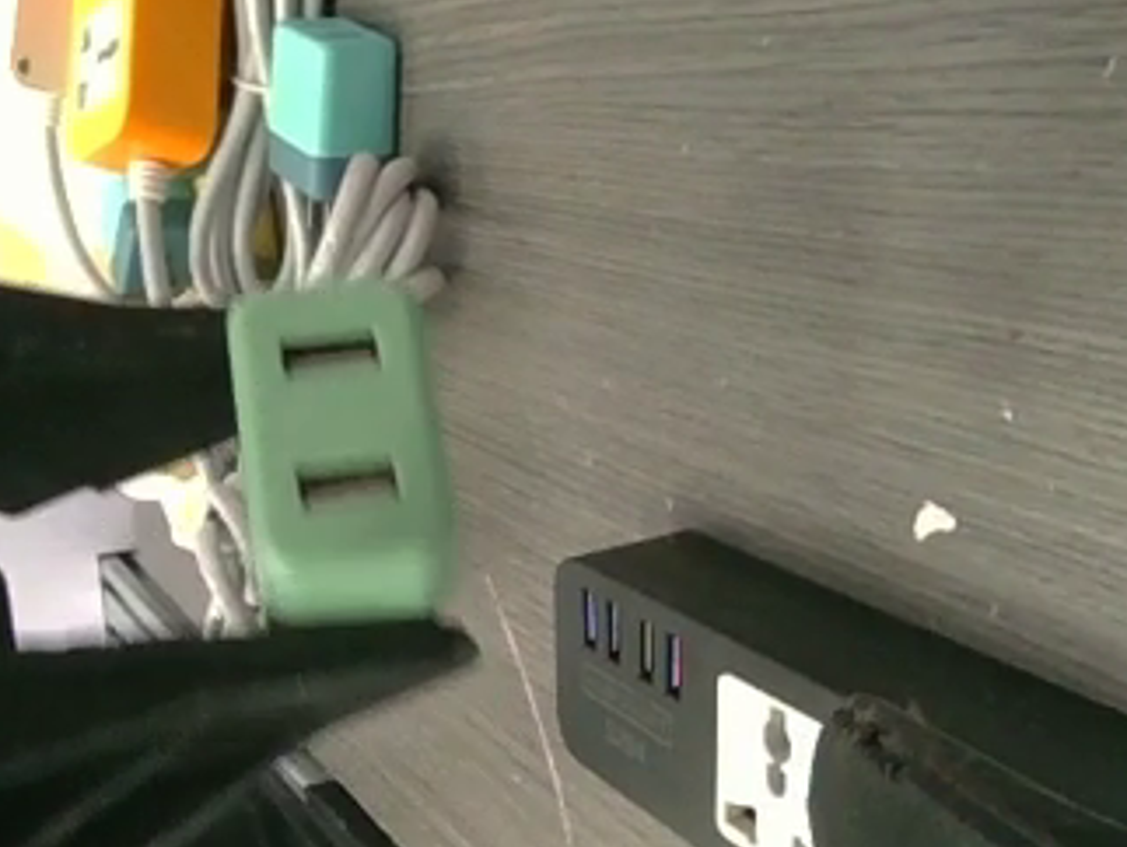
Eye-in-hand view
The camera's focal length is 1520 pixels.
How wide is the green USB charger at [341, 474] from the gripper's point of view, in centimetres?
Roughly 2.6 cm.
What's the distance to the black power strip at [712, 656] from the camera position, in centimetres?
Roughly 28.2 cm.
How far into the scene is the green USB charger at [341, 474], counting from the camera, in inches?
Roughly 7.5 in.
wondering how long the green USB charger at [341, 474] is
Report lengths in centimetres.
Roughly 4.4 cm.
